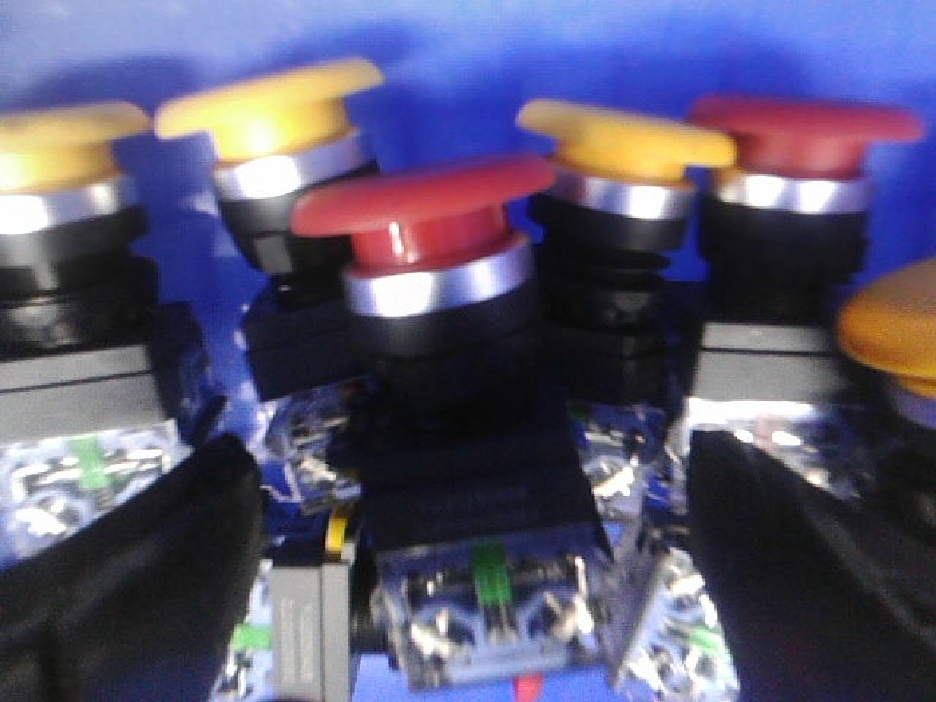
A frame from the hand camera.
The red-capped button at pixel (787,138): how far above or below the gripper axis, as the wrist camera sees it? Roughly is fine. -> Up: 6 cm
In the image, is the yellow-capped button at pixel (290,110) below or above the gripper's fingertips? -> Above
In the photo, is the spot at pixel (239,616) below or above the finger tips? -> Below
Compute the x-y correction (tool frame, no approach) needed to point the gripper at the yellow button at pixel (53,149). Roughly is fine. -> Left: 6 cm, up: 6 cm
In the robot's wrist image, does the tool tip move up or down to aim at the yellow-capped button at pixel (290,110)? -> Up
